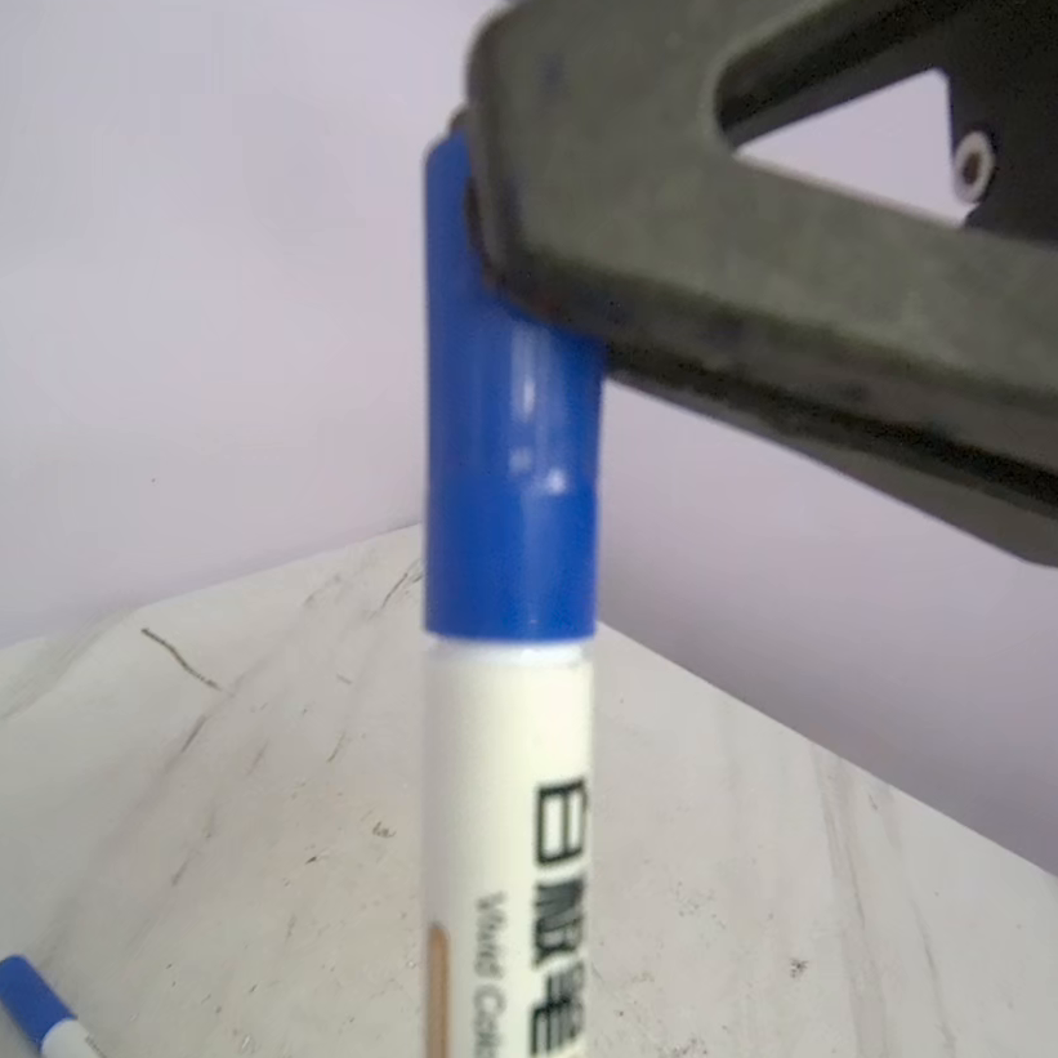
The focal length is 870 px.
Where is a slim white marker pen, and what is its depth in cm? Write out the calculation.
Location: (518, 374)
Edge pixels: (426, 780), (588, 781)
Size in the image = √((588 − 426)² + (781 − 780)²) = 162 px
Actual size ≈ 1.2 cm
Distance from the camera = focal length × actual size / size in the image = 870 × 1.2 / 162 = 6.4 cm
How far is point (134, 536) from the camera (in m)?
0.504
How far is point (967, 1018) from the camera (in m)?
0.397
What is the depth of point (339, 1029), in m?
0.324
